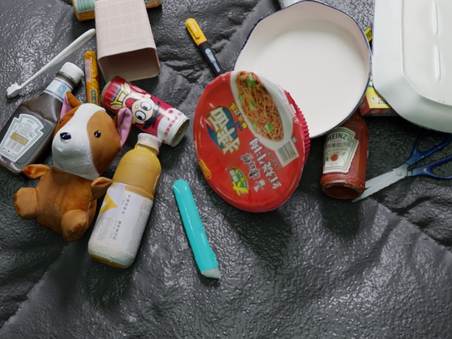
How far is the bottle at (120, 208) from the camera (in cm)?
83.4
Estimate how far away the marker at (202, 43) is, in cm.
93.9
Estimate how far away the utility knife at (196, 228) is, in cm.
83.5
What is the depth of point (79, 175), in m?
0.762
